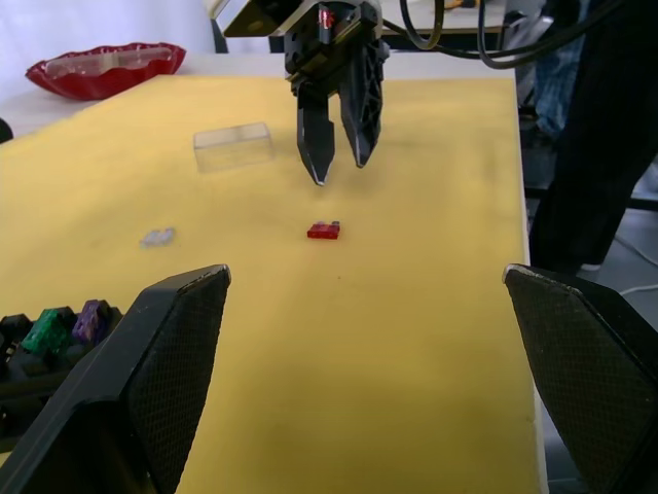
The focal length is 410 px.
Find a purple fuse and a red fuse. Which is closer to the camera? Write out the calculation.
Purple fuse: pixel (89, 329), depth ≈ 15.8 cm
Red fuse: pixel (321, 231), depth ≈ 24.8 cm
Comparison: 15.8 < 24.8
Closer: purple fuse
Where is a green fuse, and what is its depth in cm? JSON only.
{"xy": [48, 334], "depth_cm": 15.8}
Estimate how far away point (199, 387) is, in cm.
8.0
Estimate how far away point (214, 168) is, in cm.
34.7
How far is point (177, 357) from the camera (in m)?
0.070
